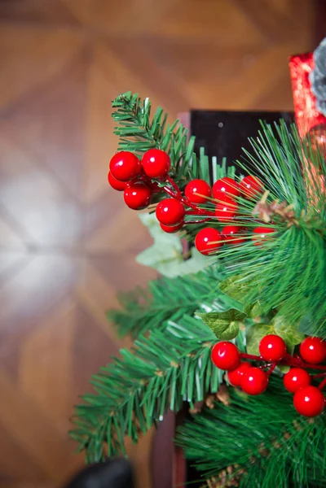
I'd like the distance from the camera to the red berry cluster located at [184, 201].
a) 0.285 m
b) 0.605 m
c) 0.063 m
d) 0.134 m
a
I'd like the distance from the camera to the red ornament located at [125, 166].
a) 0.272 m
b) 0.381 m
a
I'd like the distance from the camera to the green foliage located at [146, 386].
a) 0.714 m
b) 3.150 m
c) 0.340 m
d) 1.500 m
c
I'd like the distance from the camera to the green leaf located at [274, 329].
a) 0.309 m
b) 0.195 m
a
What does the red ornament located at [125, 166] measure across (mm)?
12 mm
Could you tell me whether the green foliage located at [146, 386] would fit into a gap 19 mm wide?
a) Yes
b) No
b
